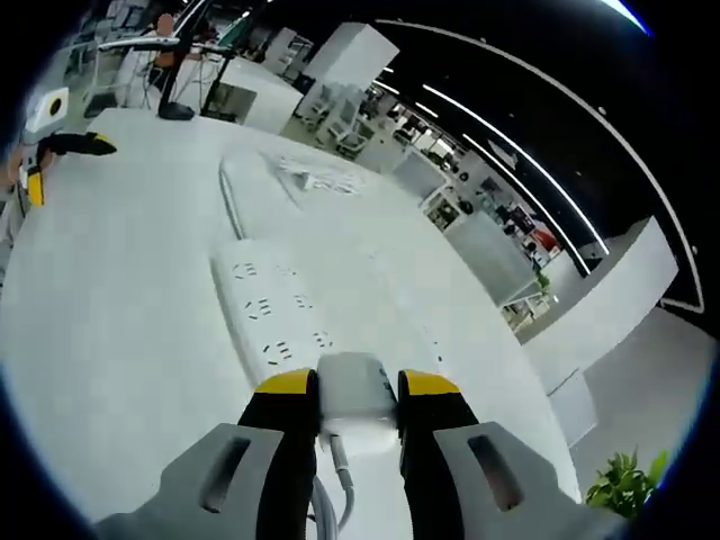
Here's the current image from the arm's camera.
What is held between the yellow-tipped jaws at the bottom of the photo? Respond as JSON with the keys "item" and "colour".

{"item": "small block with a cable attached, like a charger or plug", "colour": "white"}

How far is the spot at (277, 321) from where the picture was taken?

approximately 19.6 centimeters

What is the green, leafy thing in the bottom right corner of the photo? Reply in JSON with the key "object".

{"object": "plant"}

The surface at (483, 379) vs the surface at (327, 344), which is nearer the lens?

the surface at (327, 344)

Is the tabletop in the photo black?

No, the tabletop is white.

